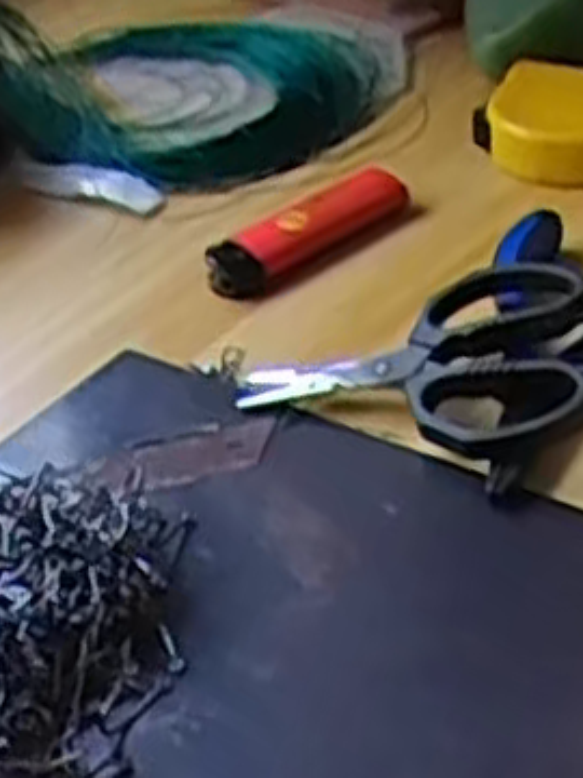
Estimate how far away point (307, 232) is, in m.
0.462
